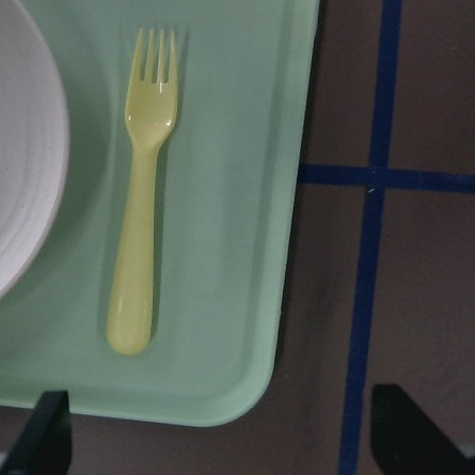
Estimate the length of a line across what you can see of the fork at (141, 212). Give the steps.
Physical span: about 15.0 cm
Endpoints: (130, 355), (155, 54)
Span in pixels = sqrt((155 - 130)^2 + (355 - 54)^2) = 302 px
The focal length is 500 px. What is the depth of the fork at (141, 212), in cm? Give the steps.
Depth = focal length * physical span / span in pixels = 500 * 15.0 / 302 = 24.8 cm
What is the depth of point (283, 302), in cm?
25.4
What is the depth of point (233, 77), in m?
0.247
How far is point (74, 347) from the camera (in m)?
0.254
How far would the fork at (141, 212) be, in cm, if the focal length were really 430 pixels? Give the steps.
Depth = focal length * physical span / span in pixels = 430 * 15.0 / 302 = 21.4 cm
